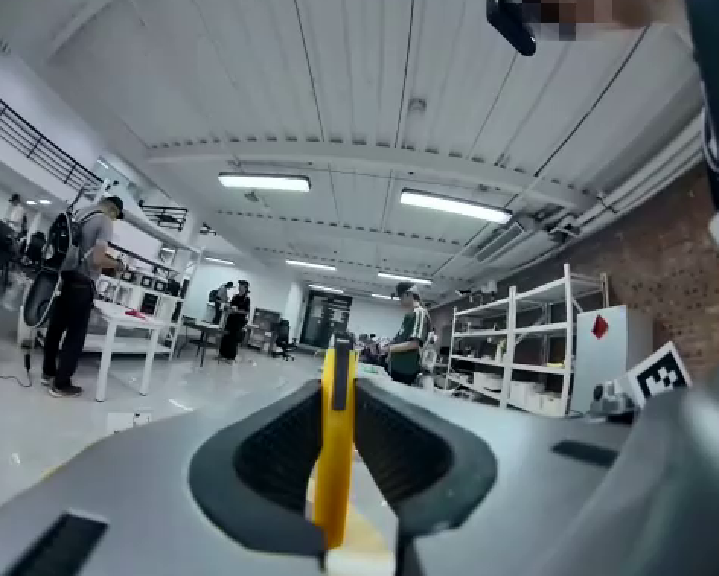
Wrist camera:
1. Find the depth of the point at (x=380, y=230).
3.98 m.
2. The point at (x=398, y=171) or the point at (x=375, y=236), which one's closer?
The point at (x=398, y=171).
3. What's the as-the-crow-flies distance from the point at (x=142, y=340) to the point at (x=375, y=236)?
4.39 m.
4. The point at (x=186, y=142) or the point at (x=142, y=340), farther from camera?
The point at (x=142, y=340).
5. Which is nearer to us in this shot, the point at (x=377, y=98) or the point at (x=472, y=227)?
The point at (x=377, y=98).
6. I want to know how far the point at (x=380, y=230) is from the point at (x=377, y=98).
2.48 m.
